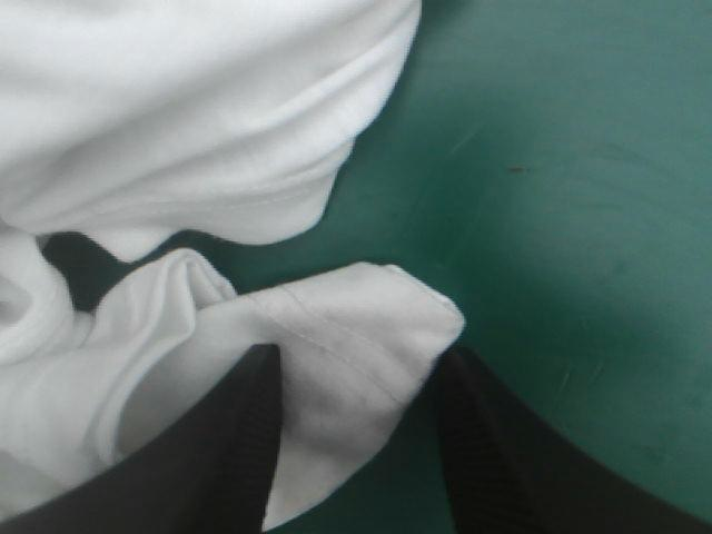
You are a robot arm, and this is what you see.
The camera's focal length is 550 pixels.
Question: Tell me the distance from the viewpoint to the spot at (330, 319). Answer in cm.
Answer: I'd say 11 cm.

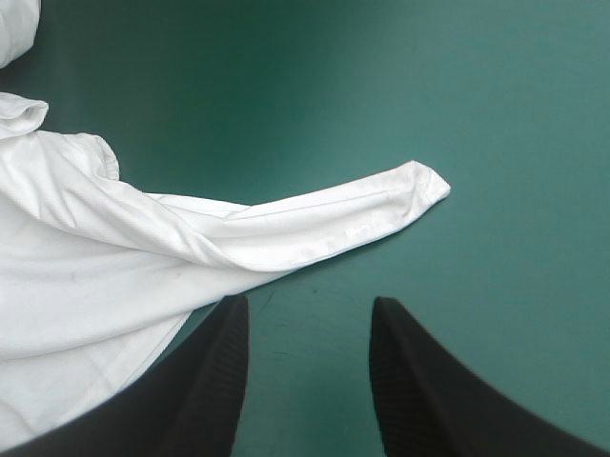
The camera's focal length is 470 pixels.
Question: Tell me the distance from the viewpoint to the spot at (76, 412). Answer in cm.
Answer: I'd say 37 cm.

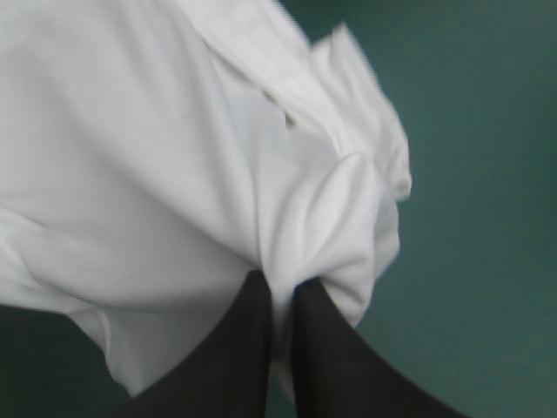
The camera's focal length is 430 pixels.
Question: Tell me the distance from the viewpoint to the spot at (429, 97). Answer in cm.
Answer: I'd say 37 cm.

